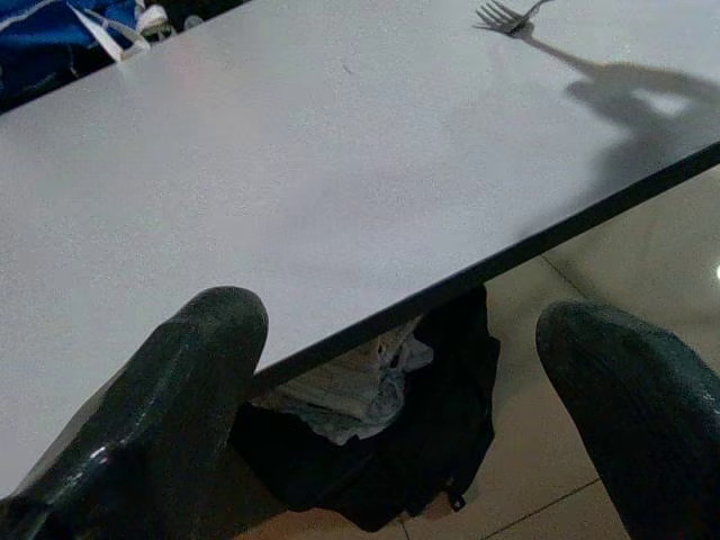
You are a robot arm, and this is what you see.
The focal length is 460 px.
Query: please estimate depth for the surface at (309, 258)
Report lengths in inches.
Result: 9.3in
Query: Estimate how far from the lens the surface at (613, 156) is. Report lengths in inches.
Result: 9.0in
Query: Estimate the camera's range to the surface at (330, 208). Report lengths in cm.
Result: 25.9cm
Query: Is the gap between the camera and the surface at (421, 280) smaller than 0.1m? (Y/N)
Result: N
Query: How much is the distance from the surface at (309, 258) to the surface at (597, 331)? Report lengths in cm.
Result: 17.0cm
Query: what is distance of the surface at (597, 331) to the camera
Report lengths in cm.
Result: 8.3cm
